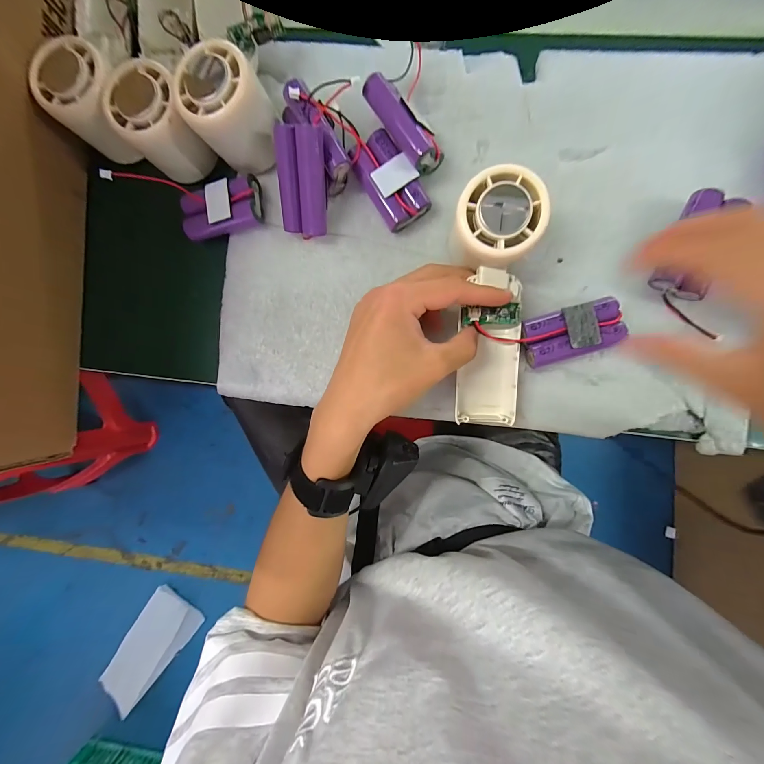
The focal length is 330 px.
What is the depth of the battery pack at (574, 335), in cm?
23.6
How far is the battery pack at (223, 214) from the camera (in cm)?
25.4
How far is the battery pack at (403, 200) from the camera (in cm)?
24.5
